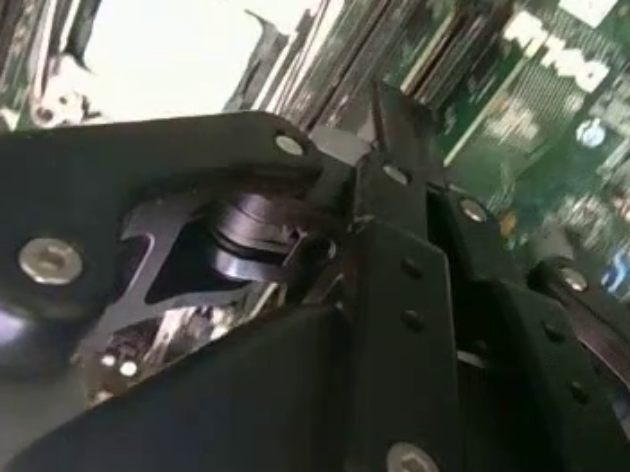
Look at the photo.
Check whether the distance from the camera to the point at <236, 158> exceeds 88 millimeters.
a: No
b: Yes
b
What's the camera's distance to the point at <490, 440>?
a: 85 millimeters
b: 58 millimeters
a
From this vantage point, how far off is the point at <550, 313>?
a: 103 millimeters
b: 865 millimeters
c: 426 millimeters
d: 209 millimeters
a
Which has the larger depth value, the point at <78, 94> or the point at <316, 137>?
a: the point at <78, 94>
b: the point at <316, 137>
a
Please tell me whether the point at <300, 232> or the point at <65, 74> is farther from the camera.
a: the point at <300, 232>
b: the point at <65, 74>
b
